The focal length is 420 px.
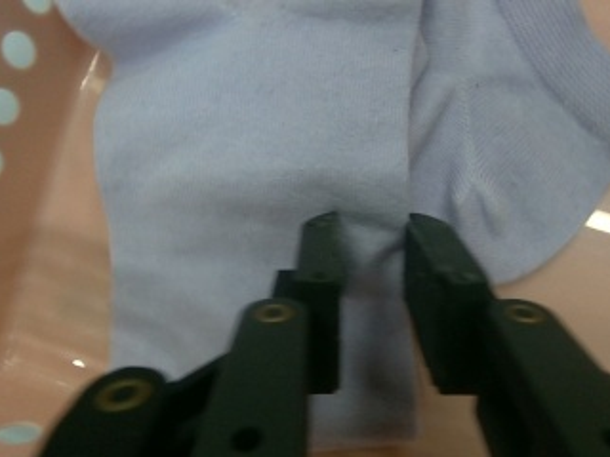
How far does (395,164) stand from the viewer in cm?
8.4

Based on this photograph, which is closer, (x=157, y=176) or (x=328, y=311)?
(x=328, y=311)

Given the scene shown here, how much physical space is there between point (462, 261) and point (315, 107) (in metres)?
0.044

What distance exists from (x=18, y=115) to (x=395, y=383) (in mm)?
118

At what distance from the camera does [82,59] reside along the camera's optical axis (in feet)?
0.420

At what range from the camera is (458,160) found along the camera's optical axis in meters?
0.089

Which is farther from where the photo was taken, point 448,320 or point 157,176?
point 157,176

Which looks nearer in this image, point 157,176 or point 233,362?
point 233,362

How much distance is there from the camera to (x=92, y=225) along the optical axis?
0.418 feet

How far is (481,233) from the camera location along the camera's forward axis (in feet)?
0.286

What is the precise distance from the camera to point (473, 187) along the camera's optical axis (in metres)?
0.090

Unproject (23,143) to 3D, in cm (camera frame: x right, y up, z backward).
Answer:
(-7.6, 2.3, -11.9)

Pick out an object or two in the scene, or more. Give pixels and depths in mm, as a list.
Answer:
- lavender sock (252, 172): 89 mm

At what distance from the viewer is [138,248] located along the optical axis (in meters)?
0.100

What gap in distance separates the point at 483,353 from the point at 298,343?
1.26 inches

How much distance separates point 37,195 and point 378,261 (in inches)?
4.02

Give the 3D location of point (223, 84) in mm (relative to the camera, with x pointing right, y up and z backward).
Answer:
(-18, 32, -93)

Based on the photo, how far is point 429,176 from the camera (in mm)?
90
